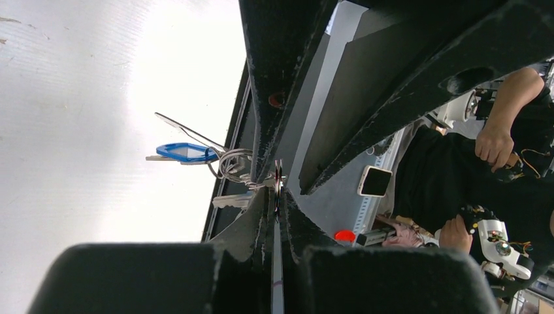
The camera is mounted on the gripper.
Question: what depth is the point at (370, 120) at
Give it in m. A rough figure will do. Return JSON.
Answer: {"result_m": 0.08}

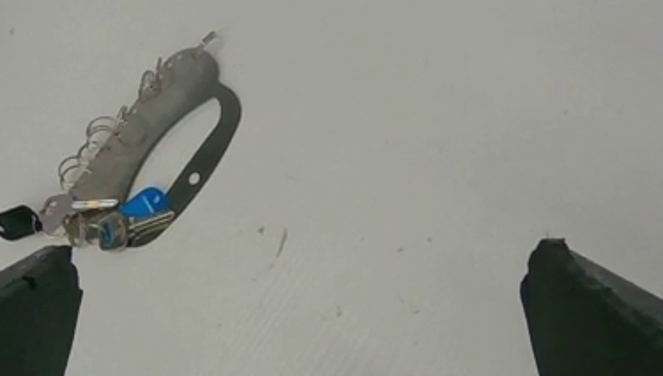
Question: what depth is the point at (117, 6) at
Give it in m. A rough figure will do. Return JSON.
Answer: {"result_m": 0.57}

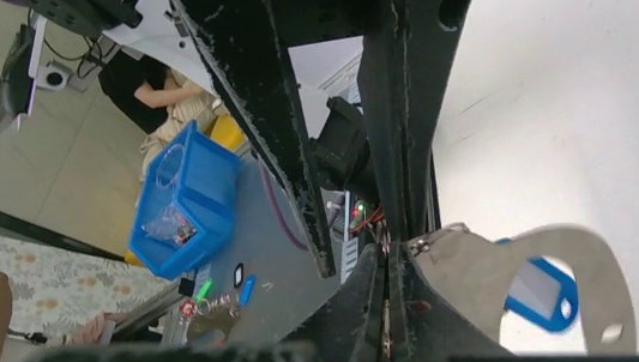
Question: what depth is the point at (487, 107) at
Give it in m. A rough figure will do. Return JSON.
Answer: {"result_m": 0.55}

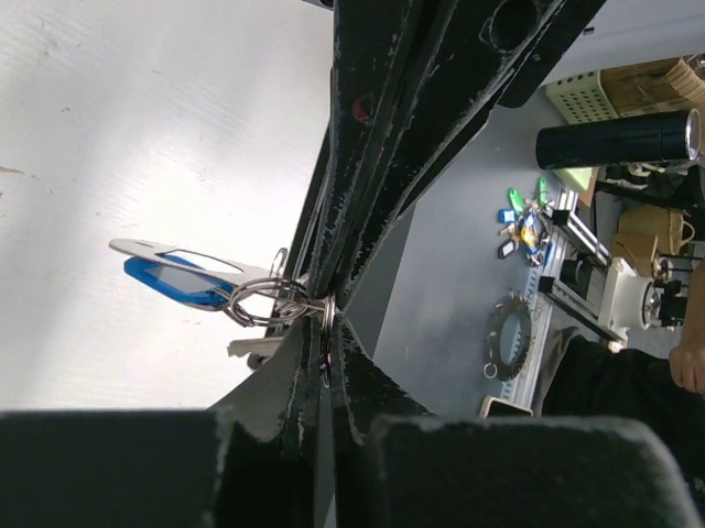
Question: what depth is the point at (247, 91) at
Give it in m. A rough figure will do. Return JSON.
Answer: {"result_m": 0.41}

